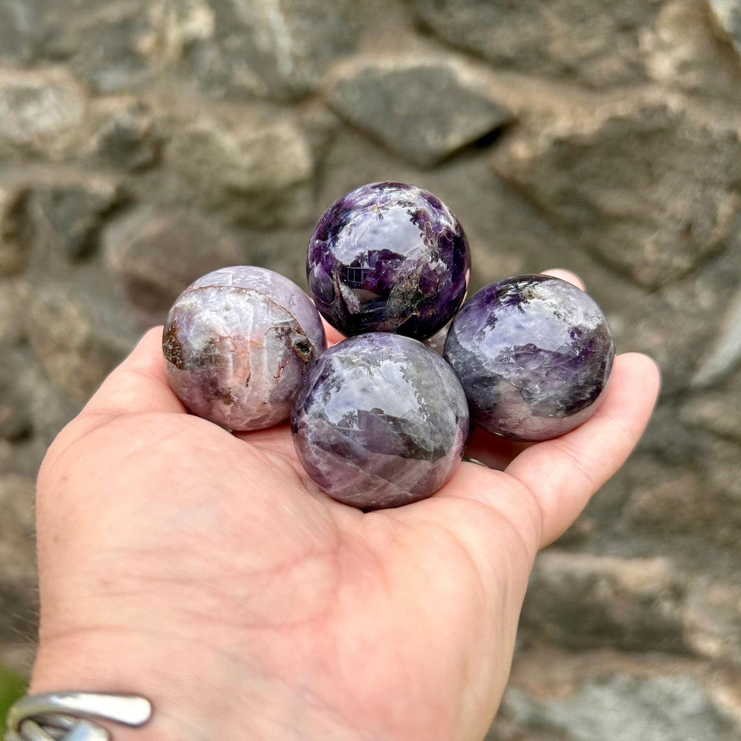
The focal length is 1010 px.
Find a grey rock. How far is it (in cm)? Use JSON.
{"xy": [418, 108], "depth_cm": 93.5}
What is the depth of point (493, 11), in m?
0.890
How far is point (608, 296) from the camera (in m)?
0.948
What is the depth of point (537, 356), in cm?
80.1
